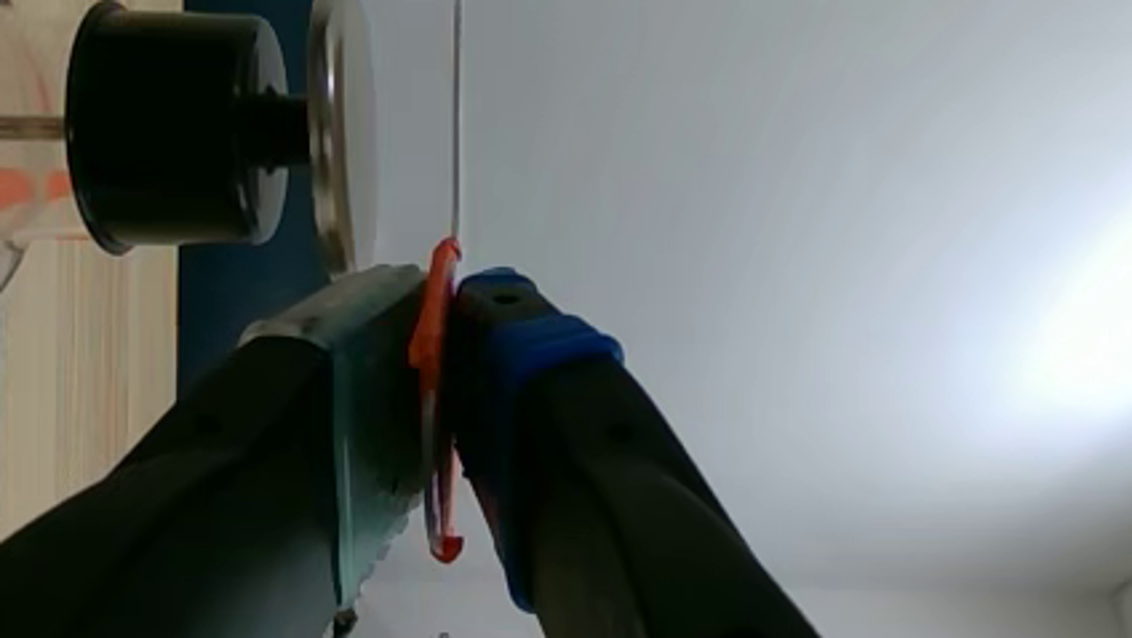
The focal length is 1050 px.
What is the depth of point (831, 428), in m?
2.040
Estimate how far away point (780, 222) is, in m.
1.557
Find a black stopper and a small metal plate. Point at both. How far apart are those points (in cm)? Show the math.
Black stopper: pixel (185, 129), depth ≈ 15.6 cm
Small metal plate: pixel (340, 41), depth ≈ 15.3 cm
Offset across the image ≈ 2.7 cm
Depth offset = 15.6 − 15.3 = 0.3 cm
Distance = √(offset across the image² + depth offset²) = √(2.7² + 0.3²) = 2.7 cm
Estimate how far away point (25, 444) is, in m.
0.378
